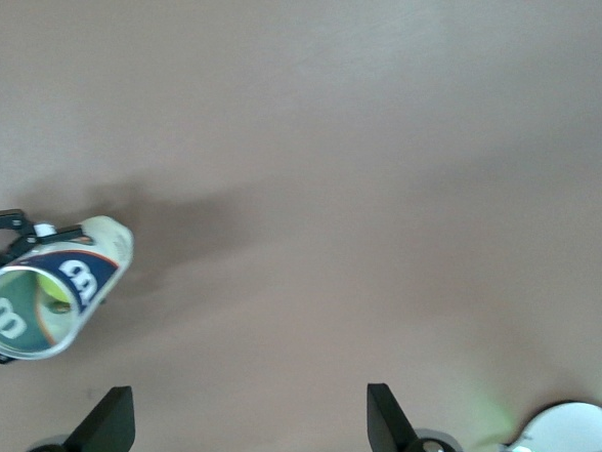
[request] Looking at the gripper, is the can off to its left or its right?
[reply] left
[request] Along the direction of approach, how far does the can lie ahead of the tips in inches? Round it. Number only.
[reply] 7
